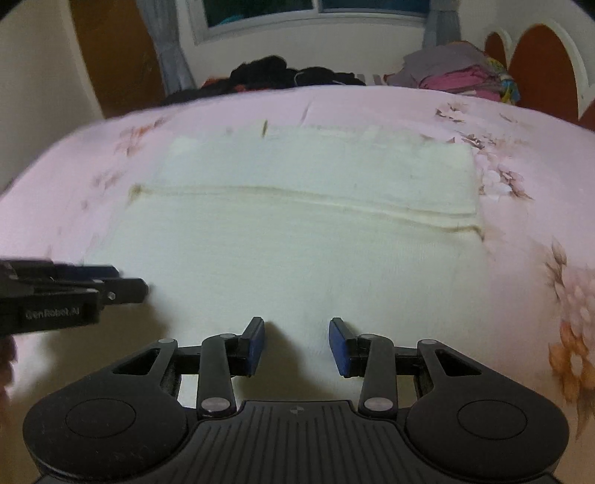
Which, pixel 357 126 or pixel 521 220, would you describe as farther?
pixel 357 126

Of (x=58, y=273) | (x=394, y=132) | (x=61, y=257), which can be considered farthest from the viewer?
(x=394, y=132)

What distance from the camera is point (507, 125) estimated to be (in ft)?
1.14

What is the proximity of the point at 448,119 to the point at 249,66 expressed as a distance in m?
1.36

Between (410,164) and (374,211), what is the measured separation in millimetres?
93

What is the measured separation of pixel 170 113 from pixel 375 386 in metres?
0.63

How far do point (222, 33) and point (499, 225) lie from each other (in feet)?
7.16

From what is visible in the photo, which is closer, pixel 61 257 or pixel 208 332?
pixel 208 332

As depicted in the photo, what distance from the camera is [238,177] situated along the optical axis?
289 millimetres

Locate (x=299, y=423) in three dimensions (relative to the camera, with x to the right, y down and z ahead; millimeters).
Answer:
(1, 36, 52)

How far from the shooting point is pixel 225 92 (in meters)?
1.12

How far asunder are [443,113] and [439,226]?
11.63 inches

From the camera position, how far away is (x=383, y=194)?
0.796 ft

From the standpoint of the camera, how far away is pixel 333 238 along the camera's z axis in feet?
0.70

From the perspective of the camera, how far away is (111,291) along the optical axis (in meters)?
0.17

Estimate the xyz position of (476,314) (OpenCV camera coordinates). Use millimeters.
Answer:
(121, 38, 157)

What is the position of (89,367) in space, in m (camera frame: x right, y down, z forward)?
(-0.162, 0.085, 0.159)

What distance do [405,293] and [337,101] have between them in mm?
377

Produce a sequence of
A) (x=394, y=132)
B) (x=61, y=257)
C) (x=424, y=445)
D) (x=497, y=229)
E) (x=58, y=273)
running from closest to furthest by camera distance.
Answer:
1. (x=424, y=445)
2. (x=58, y=273)
3. (x=497, y=229)
4. (x=61, y=257)
5. (x=394, y=132)

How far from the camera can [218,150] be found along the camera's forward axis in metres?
0.34

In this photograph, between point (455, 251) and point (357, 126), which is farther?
point (357, 126)

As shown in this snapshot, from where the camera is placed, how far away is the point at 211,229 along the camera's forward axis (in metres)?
0.24

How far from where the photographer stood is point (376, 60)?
1.49 m
